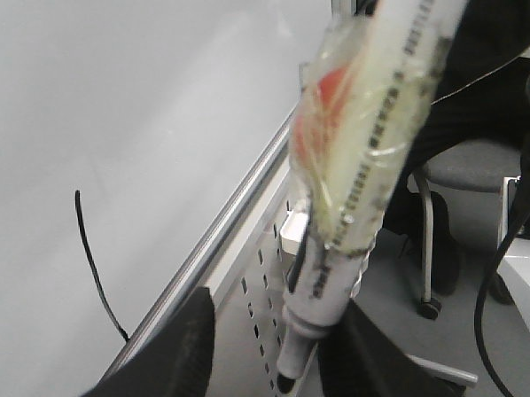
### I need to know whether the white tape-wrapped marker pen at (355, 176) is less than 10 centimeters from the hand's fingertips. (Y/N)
Y

